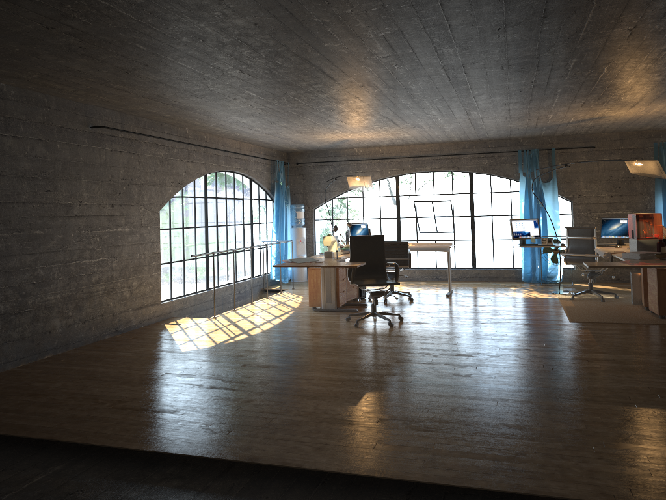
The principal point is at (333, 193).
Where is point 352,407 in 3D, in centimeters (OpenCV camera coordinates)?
(13, 142, 381)

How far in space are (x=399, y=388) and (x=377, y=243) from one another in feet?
9.48

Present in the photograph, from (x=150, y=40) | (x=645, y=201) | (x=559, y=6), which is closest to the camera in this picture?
(x=559, y=6)

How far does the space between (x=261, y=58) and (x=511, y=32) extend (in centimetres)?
187

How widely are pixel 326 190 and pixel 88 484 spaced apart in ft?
27.6

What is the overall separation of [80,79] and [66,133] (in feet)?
3.32

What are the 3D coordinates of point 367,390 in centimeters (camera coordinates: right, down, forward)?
(25, 142, 417)

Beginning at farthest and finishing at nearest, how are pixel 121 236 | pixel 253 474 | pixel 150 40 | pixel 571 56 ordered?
pixel 121 236
pixel 571 56
pixel 150 40
pixel 253 474

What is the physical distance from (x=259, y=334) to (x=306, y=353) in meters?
1.08

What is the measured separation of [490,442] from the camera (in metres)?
3.18

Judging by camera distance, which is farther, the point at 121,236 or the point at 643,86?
the point at 121,236

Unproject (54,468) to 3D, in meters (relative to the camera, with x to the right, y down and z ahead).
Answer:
(-1.55, 1.52, 3.19)

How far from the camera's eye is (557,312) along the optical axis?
7.02 metres

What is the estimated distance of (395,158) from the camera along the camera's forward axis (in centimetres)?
1063

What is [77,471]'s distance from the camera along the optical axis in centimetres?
314

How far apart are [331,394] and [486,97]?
12.3 feet

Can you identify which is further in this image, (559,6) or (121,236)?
(121,236)

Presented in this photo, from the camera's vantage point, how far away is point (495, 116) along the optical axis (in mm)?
7664

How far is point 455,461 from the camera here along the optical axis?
296cm

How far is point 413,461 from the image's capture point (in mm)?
2971

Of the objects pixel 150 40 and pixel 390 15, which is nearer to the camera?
pixel 390 15

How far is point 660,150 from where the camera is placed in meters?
9.35

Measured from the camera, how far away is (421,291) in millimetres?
9208
